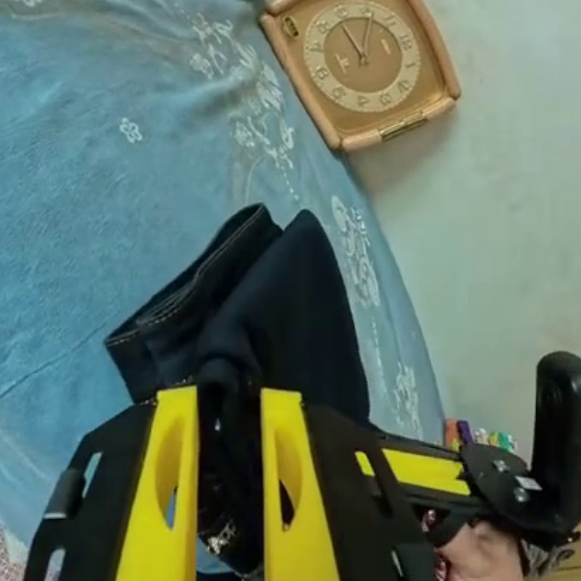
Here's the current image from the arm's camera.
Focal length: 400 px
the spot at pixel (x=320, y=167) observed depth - 1065 mm
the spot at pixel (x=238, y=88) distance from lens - 753 mm
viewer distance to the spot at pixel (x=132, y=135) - 401 mm
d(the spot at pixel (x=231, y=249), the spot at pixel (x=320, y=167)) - 740 mm
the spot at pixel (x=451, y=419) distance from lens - 1927 mm
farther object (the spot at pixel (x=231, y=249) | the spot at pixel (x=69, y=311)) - the spot at pixel (x=231, y=249)
